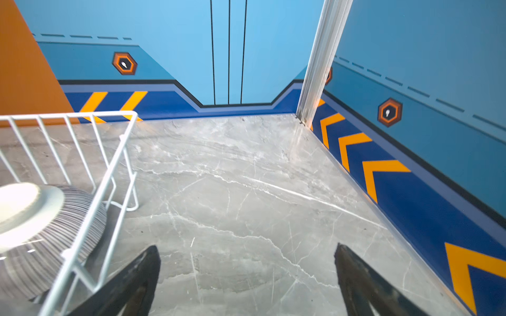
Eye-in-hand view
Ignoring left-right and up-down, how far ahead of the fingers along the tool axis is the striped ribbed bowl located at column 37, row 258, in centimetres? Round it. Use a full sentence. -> For the fingertips to be even with the striped ribbed bowl located at column 37, row 258, the arm must advance 4 cm.
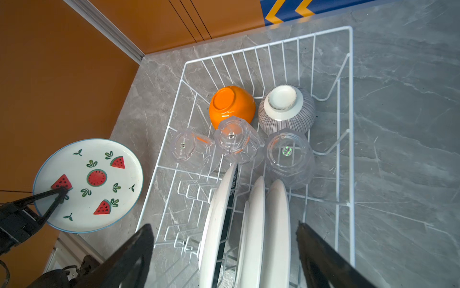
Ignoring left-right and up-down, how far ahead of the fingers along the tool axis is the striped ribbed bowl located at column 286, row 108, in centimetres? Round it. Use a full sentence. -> For the fingertips to be even with the striped ribbed bowl located at column 286, row 108, the arm must advance 21 cm.
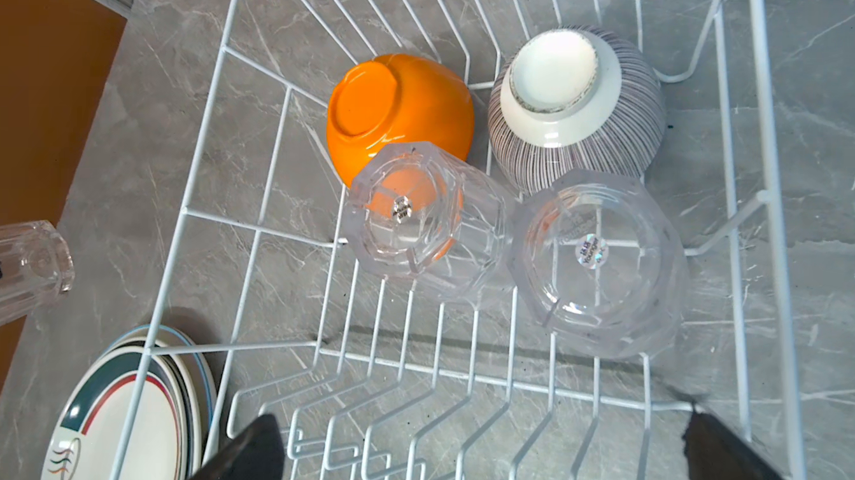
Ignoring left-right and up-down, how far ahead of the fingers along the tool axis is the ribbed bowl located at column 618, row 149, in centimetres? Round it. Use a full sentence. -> For the fingertips to be even with the ribbed bowl located at column 618, row 149, the arm must advance 15 cm.
